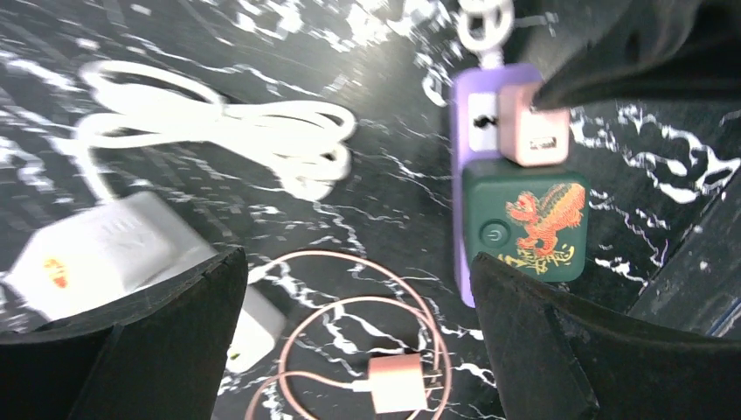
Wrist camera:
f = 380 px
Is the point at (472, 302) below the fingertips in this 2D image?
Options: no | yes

yes

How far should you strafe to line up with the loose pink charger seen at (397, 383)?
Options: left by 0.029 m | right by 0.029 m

right by 0.029 m

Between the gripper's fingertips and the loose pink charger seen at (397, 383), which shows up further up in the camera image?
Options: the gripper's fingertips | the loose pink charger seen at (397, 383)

the gripper's fingertips

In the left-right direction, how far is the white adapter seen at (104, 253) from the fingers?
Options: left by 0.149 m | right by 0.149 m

left by 0.149 m

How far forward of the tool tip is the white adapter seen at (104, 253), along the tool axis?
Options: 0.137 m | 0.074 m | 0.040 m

0.040 m

